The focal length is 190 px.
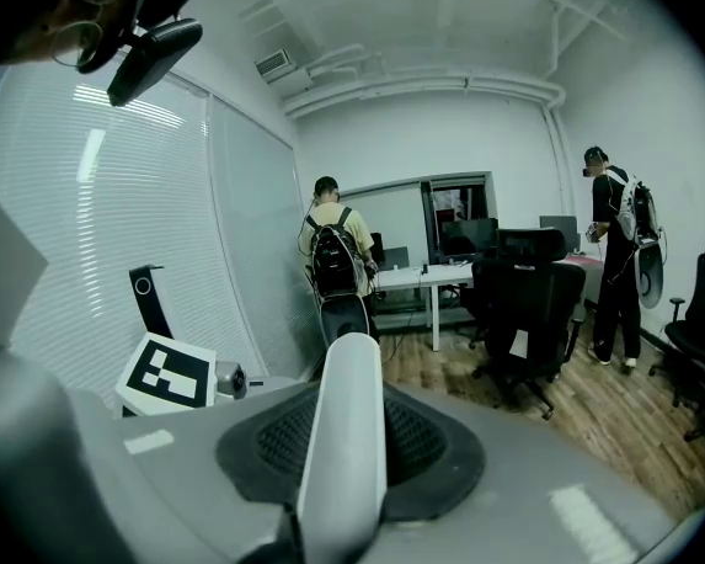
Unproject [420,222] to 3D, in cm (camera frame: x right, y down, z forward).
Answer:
(83.7, -74.5, 219.9)

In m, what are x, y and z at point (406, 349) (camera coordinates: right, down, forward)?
(0.577, 0.711, 1.872)

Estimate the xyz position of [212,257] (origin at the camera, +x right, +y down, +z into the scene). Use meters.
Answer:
(-0.759, -0.137, 0.872)

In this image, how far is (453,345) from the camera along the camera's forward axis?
5.716ft

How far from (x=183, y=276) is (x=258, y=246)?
62.2cm

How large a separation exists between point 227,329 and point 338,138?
2378 millimetres

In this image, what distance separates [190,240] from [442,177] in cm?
247.6

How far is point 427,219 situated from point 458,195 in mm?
531

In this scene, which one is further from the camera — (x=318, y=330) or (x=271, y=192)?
(x=318, y=330)

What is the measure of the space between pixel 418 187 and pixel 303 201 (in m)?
1.40

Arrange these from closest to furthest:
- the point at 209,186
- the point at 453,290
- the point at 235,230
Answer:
the point at 209,186 → the point at 235,230 → the point at 453,290

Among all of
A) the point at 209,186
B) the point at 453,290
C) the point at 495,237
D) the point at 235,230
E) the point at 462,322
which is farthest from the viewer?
the point at 453,290

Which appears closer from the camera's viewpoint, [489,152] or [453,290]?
[489,152]

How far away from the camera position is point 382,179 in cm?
205.3

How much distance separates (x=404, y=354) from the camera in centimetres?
179.4

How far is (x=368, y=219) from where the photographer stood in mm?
2292

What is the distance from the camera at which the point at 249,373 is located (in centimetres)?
98.3

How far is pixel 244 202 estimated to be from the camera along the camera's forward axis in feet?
3.77

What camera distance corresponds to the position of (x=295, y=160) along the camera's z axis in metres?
1.93

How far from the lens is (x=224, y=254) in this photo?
96.0 cm

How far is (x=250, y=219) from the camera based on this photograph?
47.17 inches

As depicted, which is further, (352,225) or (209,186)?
(352,225)

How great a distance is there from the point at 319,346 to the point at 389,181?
6.744ft
